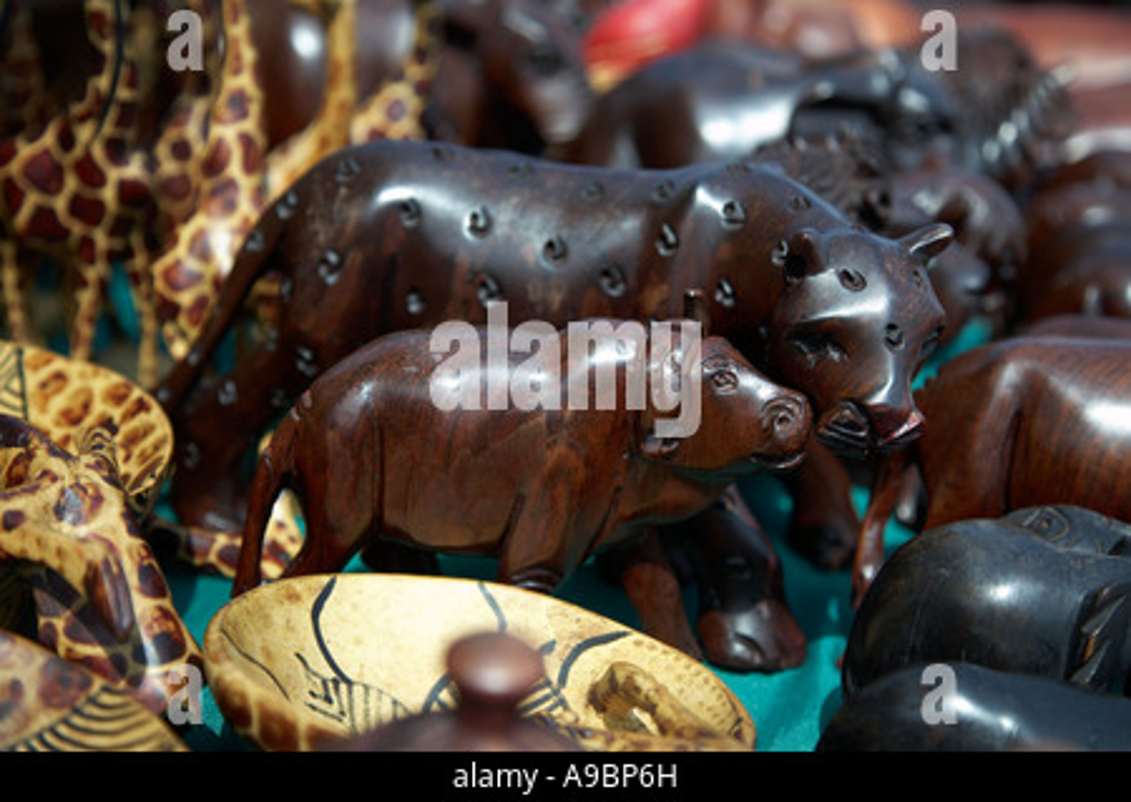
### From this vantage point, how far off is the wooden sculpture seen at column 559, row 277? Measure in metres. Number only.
0.481

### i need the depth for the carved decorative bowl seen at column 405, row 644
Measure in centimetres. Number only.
42.9

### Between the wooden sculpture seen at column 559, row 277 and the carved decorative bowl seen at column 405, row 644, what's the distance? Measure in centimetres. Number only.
10.6

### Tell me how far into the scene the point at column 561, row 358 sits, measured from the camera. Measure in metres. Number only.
0.440

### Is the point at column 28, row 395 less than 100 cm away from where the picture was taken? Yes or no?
Yes.

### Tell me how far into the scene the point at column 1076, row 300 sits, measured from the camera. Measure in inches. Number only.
24.2

